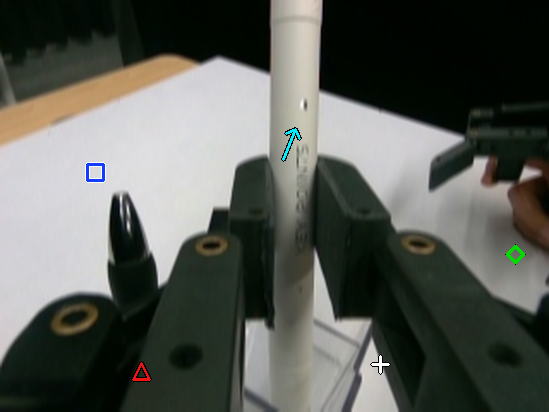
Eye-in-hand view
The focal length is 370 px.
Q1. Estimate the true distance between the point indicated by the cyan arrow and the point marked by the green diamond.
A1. about 0.285 m

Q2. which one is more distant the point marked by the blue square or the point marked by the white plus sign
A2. the point marked by the blue square

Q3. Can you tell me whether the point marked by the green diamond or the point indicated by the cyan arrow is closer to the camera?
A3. the point indicated by the cyan arrow

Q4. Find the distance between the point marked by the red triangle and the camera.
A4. about 0.048 m

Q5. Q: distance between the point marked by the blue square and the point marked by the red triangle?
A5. about 0.309 m

